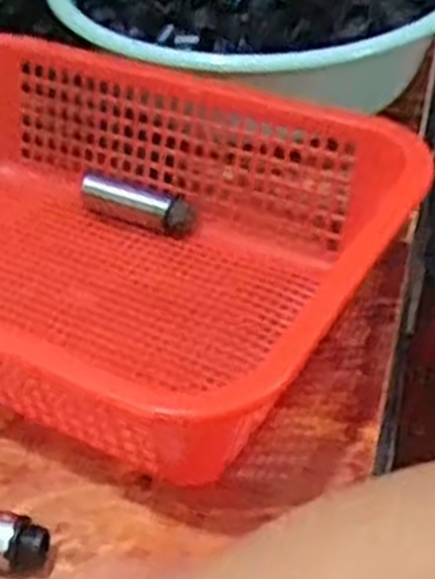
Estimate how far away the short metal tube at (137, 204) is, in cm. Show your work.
Endpoints: (80, 189), (194, 220)
Actual span ≈ 7.8 cm
Span in pixels = √((194 - 80)² + (220 - 189)²) = 118 px
Focal length ≈ 980 px
Depth = focal length · actual span / span in pixels = 980 · 7.8 / 118 = 64.8 cm
